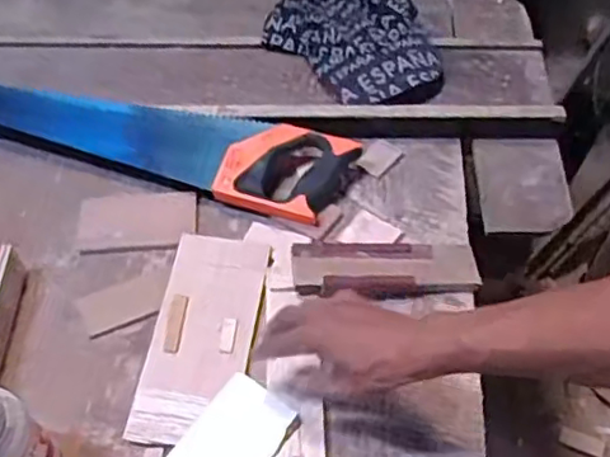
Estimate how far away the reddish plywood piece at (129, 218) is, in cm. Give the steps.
Endpoints: (76, 225), (197, 218)
Real span ≈ 13.8 cm
Span in pixels = √((197 − 76)² + (225 − 218)²) = 121 px
Focal length ≈ 710 px
Depth = focal length × real span / span in pixels = 710 × 13.8 / 121 = 81.0 cm
